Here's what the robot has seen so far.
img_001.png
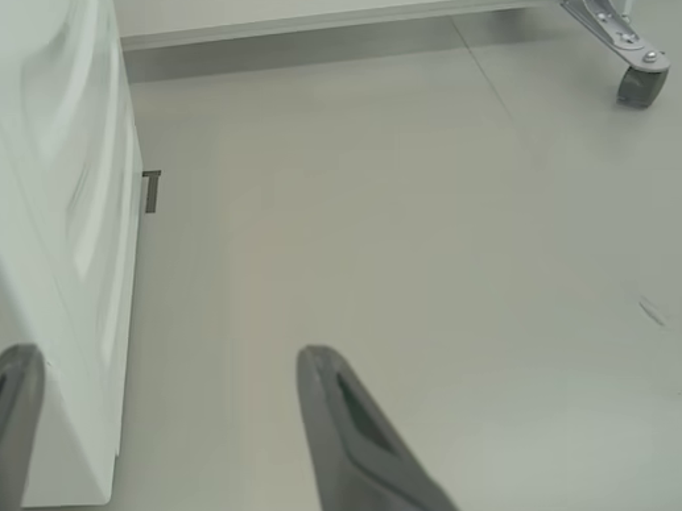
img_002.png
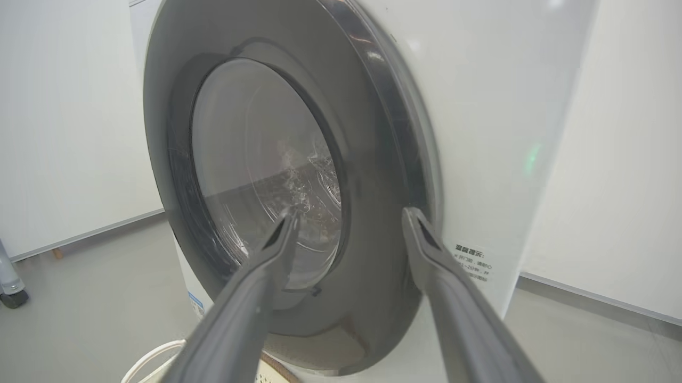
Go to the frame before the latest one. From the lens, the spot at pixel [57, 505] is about 46.8 cm away.
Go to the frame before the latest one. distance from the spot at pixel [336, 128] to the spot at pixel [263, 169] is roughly 12.8 cm
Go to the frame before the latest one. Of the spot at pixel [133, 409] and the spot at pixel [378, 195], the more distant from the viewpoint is the spot at pixel [378, 195].
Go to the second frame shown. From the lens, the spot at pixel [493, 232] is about 21.3 cm away.
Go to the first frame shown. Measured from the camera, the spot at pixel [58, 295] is 36.7 cm away.
